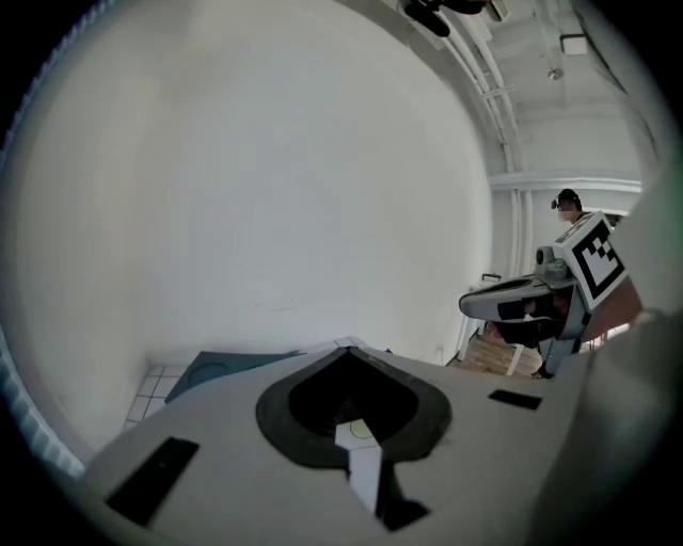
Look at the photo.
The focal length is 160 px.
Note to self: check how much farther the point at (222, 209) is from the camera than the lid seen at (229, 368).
5.6 centimetres

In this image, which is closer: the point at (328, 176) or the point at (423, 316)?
The point at (328, 176)

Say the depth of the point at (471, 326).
120.1 centimetres

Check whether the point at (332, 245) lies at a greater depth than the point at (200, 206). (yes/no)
Yes

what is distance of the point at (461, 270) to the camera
100.0 centimetres

